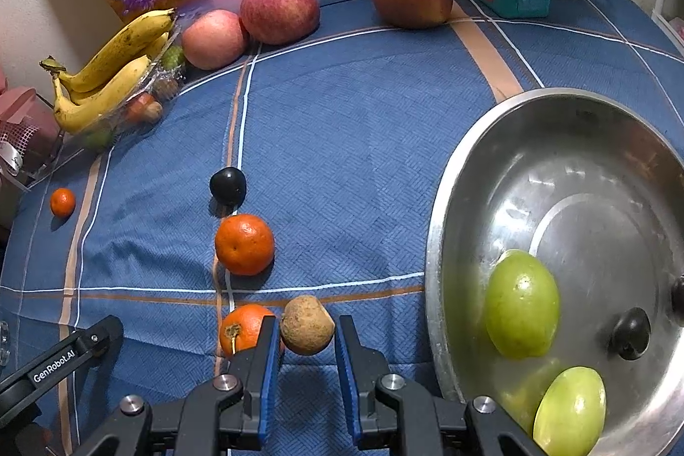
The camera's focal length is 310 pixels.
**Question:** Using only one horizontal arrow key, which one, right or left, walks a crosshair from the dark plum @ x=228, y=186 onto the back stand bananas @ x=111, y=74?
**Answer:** left

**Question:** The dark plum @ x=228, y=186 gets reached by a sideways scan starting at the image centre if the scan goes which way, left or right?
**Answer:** left

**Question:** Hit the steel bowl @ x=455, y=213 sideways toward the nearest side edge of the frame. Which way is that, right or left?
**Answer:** right

